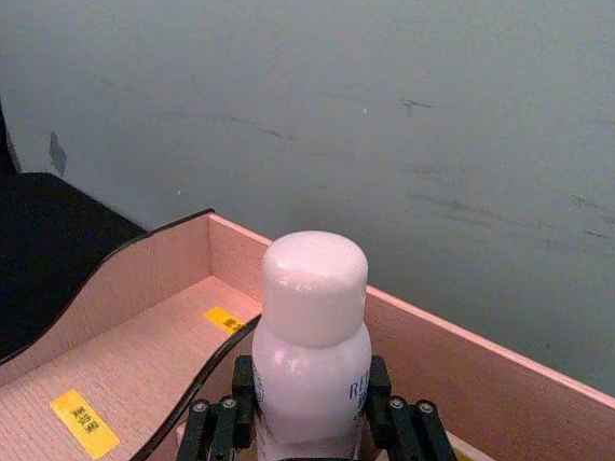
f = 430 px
Distance from camera to point (465, 295) minus distance to point (545, 168): what is it, in inches?

by 2.4 inches

closer one? the facial cleanser at (312, 324) / point (523, 168)

The facial cleanser at (312, 324) is the nearer one.

depth of point (496, 143)
(in inches)

Somewhere near 9.9 inches.

Checking: how far is point (378, 187) from my camera right now, in inches?

The camera is 12.4 inches from point (378, 187).

Work out how far point (342, 441) is from the camera's viewpoint. (in inches)

Looks like 5.6 inches.

Point (465, 295) to the facial cleanser at (312, 324), how far, in inches?

About 8.3 inches apart.

what is distance of point (409, 457) to the camera
(in inches)

Looks like 4.7 inches.

